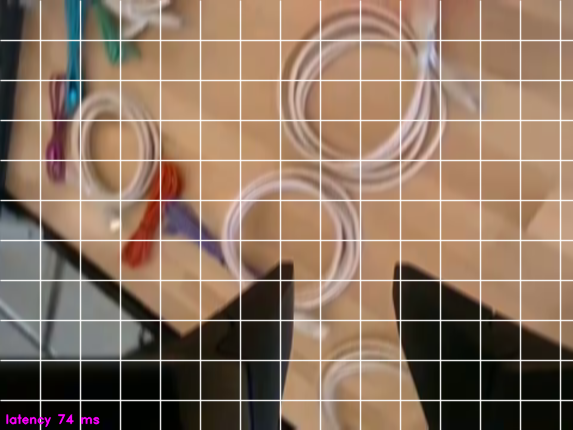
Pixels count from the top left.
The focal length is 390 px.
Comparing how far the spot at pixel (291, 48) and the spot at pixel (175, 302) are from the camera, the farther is the spot at pixel (175, 302).
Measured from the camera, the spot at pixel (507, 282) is 0.31m away.
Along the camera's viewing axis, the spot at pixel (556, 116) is 0.27m out.
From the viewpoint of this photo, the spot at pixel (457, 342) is 0.07m away.
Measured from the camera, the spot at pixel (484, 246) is 0.31m away.
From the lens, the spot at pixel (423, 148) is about 0.32m away.
